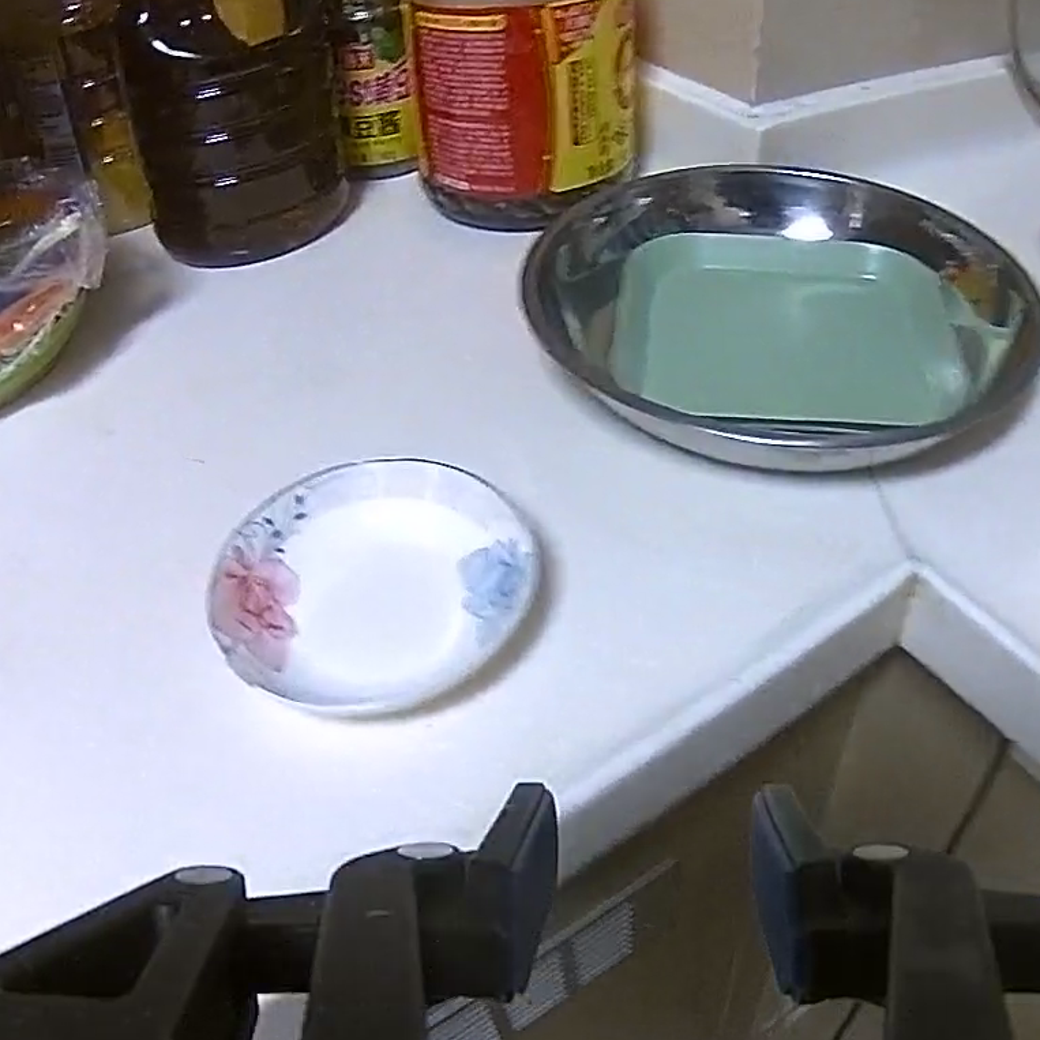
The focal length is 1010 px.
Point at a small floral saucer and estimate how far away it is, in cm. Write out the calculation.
Pixel: (379, 586)
Edge pixels: (225, 661), (519, 514)
Size in pixels = √((519 − 225)² + (661 − 514)²) = 329 px
Real size ≈ 10.4 cm
Distance from the camera = focal length × real size ÷ size in pixels = 1010 × 10.4 ÷ 329 = 31.9 cm
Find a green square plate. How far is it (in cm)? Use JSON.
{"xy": [788, 338], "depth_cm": 41.6}
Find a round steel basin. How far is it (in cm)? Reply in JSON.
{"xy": [999, 297], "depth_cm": 40.4}
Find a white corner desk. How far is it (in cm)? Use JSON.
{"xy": [45, 679], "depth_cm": 29.7}
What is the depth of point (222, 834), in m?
0.262
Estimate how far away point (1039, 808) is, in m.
0.364
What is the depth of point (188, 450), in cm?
37.6
